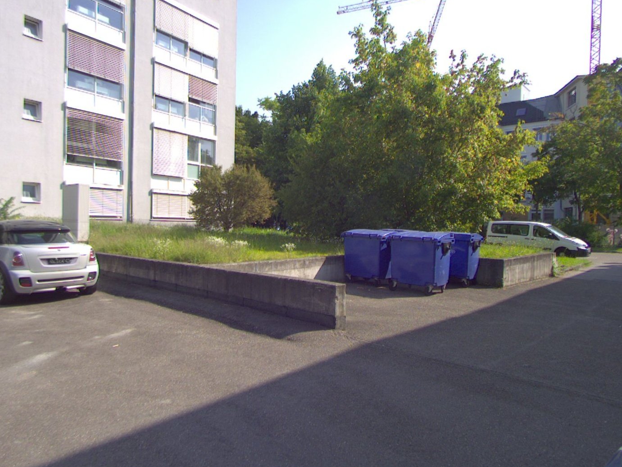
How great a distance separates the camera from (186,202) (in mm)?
23033

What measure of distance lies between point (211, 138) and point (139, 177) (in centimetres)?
529

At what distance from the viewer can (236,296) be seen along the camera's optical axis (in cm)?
721

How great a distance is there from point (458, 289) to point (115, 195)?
49.8 feet

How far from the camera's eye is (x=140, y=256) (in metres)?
9.30

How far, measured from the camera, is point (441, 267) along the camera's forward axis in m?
10.0

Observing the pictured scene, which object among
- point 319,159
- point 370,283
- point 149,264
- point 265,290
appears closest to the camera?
point 265,290

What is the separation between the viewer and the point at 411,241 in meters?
10.3

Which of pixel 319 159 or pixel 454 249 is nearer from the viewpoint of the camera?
pixel 454 249

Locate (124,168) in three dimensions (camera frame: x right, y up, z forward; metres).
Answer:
(-8.57, 2.85, 19.87)

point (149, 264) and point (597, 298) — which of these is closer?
point (149, 264)

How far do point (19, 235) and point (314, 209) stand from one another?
10.2m

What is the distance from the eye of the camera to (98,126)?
2109 centimetres

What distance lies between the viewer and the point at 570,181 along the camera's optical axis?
39.0 m

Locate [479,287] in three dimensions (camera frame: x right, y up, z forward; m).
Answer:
(4.01, -1.25, 11.09)

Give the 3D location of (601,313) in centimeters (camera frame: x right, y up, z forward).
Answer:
(535, -142, 878)

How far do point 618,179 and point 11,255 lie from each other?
41.5 meters

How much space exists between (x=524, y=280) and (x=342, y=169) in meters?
6.44

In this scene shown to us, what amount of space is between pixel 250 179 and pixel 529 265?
11.4m

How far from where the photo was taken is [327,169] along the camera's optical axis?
16.0 m

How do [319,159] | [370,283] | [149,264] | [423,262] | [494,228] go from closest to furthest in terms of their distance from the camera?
[149,264], [423,262], [370,283], [319,159], [494,228]

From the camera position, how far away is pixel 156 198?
841 inches

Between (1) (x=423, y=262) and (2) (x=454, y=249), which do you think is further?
(2) (x=454, y=249)
